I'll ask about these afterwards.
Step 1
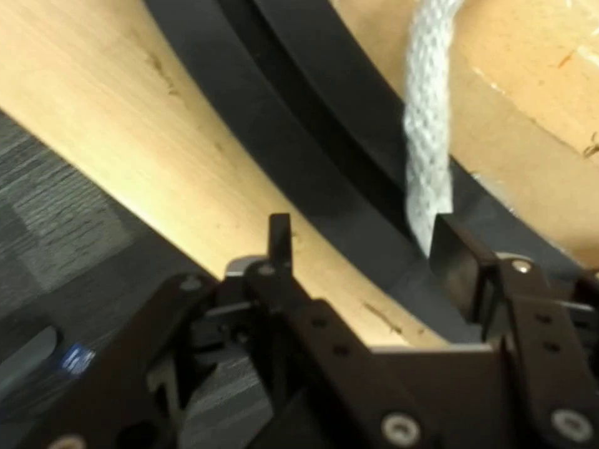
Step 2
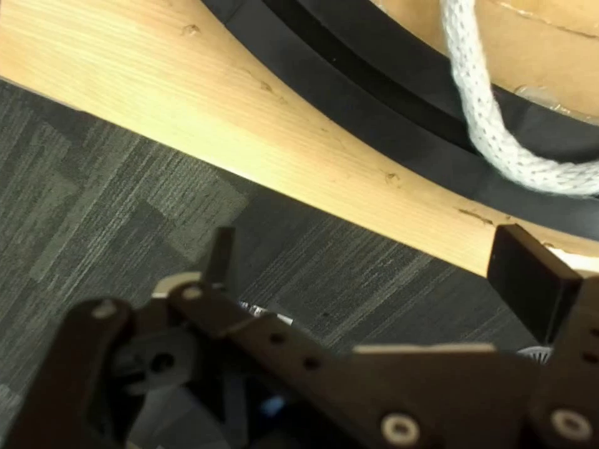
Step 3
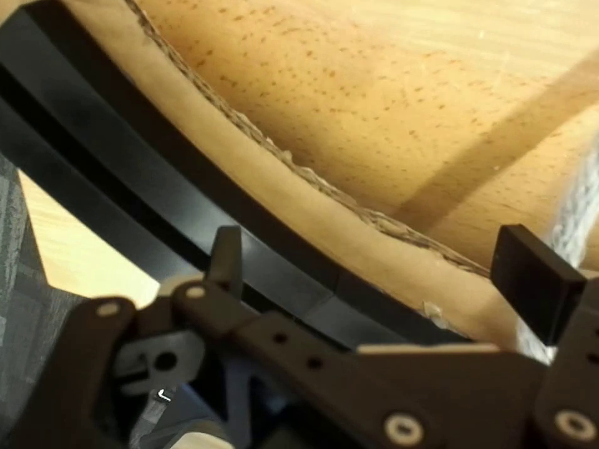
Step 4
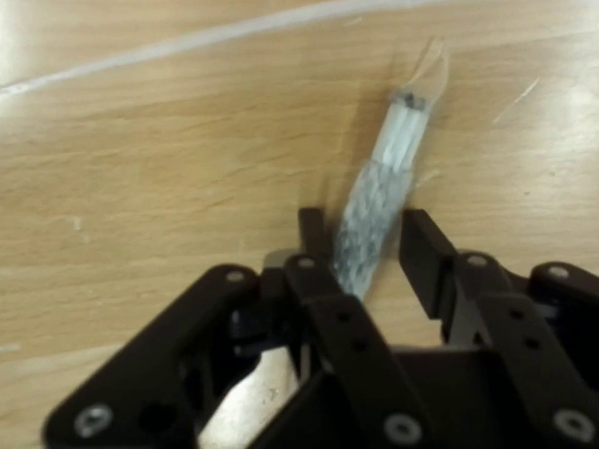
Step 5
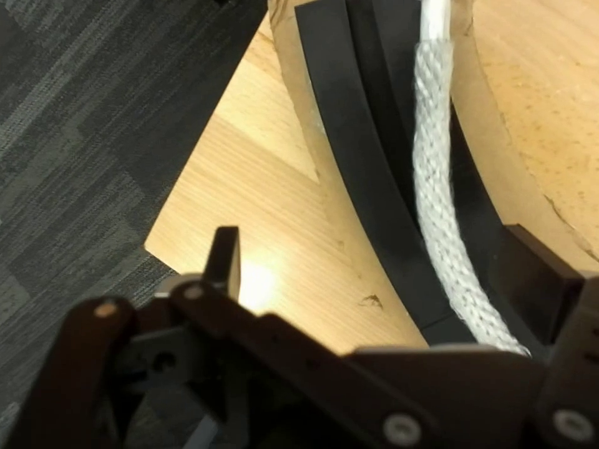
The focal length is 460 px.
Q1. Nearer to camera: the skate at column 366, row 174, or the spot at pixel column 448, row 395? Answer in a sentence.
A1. The closer one is the spot at pixel column 448, row 395.

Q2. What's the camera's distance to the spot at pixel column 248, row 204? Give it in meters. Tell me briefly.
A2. 0.339 m, roughly.

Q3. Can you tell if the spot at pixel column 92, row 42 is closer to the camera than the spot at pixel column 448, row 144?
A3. No

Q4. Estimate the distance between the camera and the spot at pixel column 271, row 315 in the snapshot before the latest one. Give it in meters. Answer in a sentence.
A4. The spot at pixel column 271, row 315 in the snapshot before the latest one sits about 0.120 m away.

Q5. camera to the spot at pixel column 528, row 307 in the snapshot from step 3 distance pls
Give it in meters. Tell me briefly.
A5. Close to 0.139 m.

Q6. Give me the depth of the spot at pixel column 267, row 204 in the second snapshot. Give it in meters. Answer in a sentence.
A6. It's about 1.178 m away.

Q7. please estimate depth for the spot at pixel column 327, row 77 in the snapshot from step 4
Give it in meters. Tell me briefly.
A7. Around 0.152 m.

